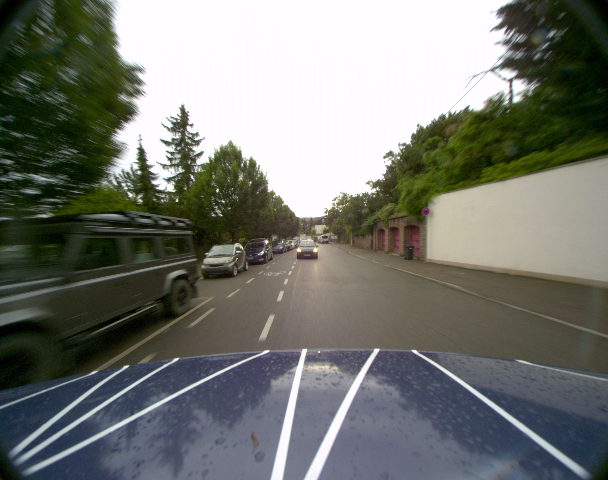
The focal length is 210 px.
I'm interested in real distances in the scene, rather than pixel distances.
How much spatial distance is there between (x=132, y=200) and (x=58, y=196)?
11.7 metres

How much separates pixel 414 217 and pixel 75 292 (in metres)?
14.4

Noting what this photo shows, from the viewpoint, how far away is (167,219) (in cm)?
1575

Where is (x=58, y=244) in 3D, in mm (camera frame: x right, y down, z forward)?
(-3162, 21, 2731)

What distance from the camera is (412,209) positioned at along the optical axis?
12.6 metres

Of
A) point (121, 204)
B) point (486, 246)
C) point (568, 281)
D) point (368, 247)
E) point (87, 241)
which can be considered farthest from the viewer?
point (368, 247)

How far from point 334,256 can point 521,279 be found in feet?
43.3

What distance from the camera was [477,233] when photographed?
8.53 m

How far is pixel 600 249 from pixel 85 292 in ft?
33.1

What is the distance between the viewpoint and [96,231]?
3077 millimetres

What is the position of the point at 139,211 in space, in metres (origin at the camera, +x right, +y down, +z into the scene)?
(-10.24, -1.91, 13.21)

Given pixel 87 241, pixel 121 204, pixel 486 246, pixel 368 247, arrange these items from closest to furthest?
pixel 87 241, pixel 486 246, pixel 121 204, pixel 368 247

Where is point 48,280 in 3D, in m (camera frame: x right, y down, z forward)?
(-3.06, 0.46, 2.54)

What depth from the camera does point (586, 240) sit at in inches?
206

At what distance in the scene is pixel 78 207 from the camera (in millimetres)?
4405

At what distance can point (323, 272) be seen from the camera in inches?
411

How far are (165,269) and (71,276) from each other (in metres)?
1.89

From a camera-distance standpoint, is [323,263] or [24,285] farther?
[323,263]

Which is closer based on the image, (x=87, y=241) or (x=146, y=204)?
(x=87, y=241)

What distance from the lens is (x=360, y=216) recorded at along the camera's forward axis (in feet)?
101

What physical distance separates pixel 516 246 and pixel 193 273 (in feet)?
32.4

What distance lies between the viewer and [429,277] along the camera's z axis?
866 cm

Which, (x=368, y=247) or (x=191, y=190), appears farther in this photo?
(x=368, y=247)
